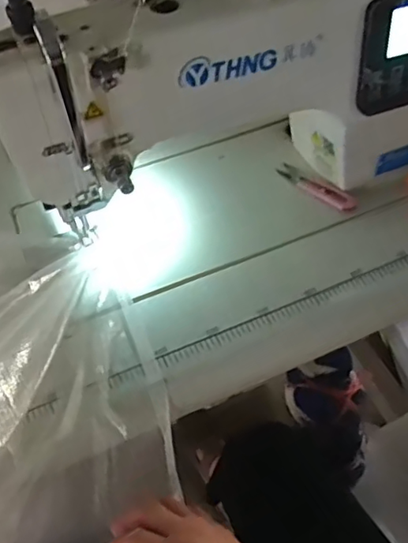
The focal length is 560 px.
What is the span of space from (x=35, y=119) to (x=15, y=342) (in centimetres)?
18.1

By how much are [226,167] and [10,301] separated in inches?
11.16

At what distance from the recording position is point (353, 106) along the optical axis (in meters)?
0.503

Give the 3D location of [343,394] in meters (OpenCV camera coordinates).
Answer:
(0.168, 0.148, 0.678)

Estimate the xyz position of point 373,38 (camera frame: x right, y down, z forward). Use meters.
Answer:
(0.139, -0.191, 0.461)

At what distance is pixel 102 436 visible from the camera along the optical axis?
0.457 meters

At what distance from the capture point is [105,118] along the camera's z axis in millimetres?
432

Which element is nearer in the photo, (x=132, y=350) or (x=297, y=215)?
(x=132, y=350)

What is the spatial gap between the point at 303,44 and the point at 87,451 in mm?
372

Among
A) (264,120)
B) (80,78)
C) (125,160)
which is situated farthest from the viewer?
(264,120)

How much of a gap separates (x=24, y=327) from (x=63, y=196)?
0.385ft

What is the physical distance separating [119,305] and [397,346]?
855mm

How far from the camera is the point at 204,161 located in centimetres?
64.4

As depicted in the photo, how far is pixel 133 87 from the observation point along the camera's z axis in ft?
1.389

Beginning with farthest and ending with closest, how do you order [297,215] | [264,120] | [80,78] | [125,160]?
[297,215] > [264,120] > [125,160] > [80,78]

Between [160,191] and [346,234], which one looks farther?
[160,191]

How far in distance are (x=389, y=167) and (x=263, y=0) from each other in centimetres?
22.8

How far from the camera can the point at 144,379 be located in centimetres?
48.0

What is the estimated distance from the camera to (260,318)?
51.4 centimetres

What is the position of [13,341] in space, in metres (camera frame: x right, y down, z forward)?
(-0.158, 0.058, 0.464)

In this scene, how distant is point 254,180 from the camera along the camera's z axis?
2.077 ft

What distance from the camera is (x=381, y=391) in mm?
1129
